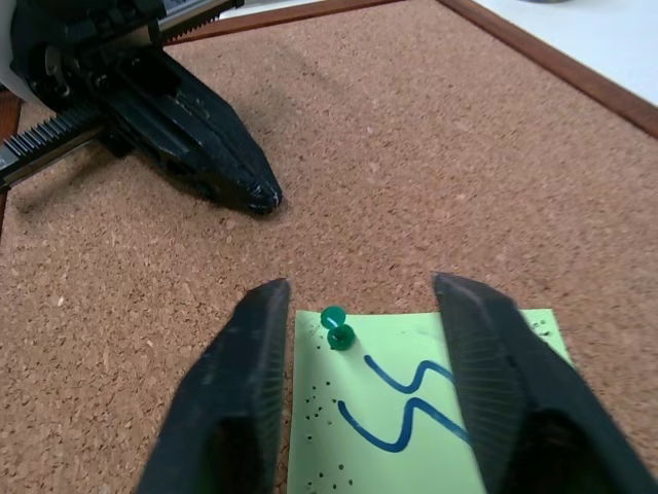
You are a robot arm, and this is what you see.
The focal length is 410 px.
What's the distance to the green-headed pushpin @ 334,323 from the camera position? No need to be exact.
Maybe 4 inches.
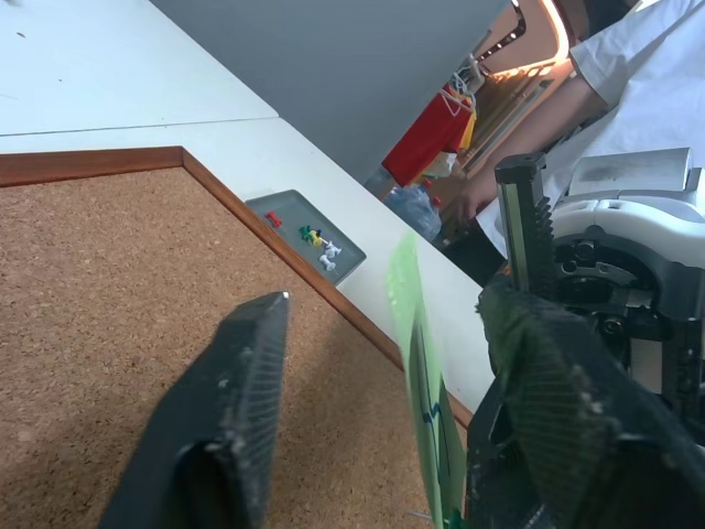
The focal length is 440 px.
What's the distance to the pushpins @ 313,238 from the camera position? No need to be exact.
Maybe 14 inches.
